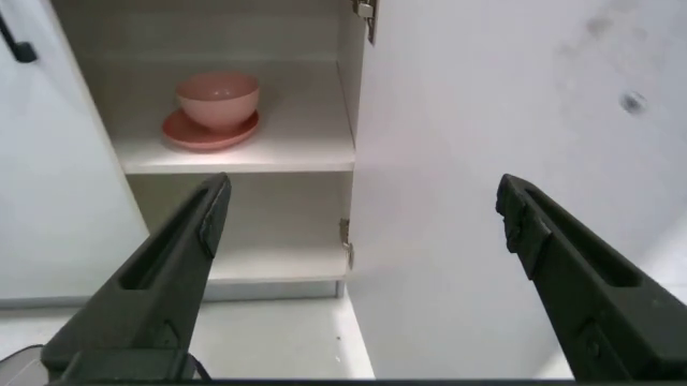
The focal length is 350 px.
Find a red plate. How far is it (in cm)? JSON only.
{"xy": [207, 134], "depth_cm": 57.6}
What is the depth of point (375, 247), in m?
0.519
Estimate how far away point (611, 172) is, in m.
0.160
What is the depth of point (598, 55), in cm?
15.8
